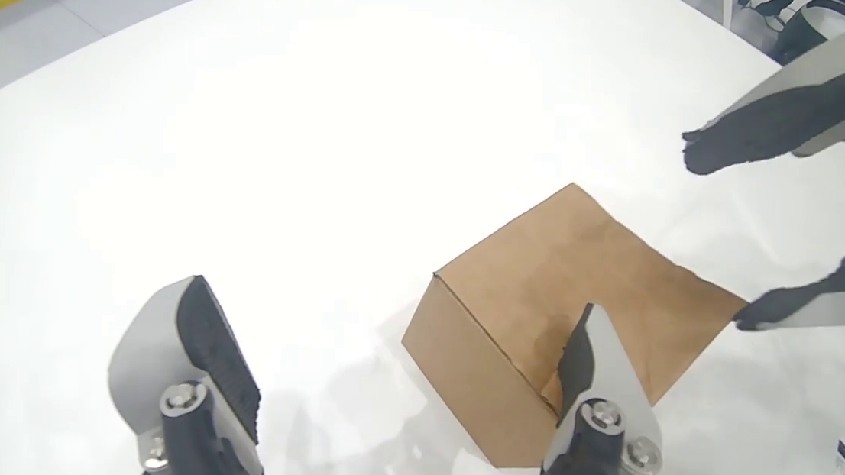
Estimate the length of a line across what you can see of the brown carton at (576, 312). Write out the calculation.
Real size ~ 10.9 cm
Edges: (450, 409), (657, 252)
Size in pixels = sqrt((657 - 450)**2 + (409 - 252)**2) = 260 px
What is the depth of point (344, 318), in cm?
19.8
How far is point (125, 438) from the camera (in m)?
0.158
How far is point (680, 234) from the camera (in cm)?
26.3
